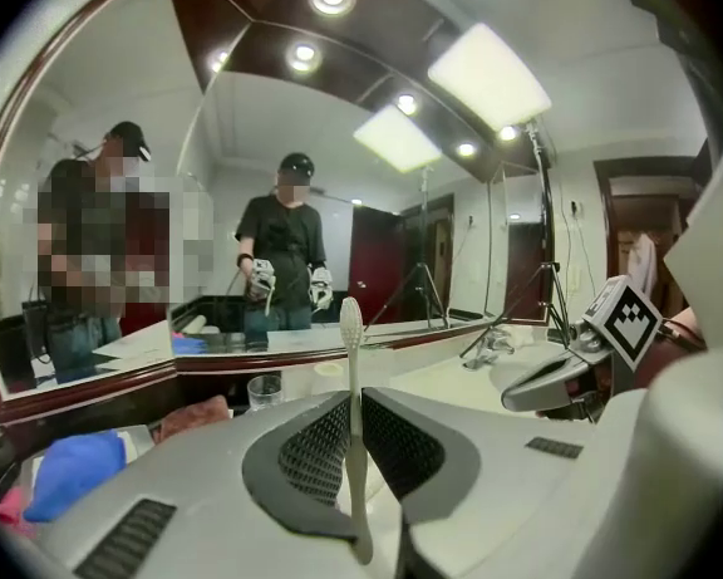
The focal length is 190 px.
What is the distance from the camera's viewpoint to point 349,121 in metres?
1.077

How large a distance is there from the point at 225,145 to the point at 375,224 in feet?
5.480

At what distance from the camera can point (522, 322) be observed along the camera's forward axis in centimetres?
98.0

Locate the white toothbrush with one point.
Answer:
(352, 353)

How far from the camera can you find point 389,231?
7.139 ft

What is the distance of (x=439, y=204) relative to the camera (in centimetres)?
175.0

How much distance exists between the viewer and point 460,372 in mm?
618

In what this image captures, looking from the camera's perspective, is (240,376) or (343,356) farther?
(343,356)

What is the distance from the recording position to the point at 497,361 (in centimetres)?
71.2

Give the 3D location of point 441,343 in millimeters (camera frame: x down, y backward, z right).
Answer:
(205, -680, 307)

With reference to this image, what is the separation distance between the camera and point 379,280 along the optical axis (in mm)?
2132

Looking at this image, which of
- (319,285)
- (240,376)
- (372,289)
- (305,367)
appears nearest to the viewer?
(240,376)

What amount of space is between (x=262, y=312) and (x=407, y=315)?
173.1cm

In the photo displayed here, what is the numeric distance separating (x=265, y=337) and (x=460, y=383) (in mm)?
870

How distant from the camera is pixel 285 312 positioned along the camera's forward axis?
99.6cm

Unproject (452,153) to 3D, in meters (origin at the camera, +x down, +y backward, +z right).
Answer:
(-0.896, -1.039, 0.604)

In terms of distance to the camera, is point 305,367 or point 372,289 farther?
point 372,289

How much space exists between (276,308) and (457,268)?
1.487 metres
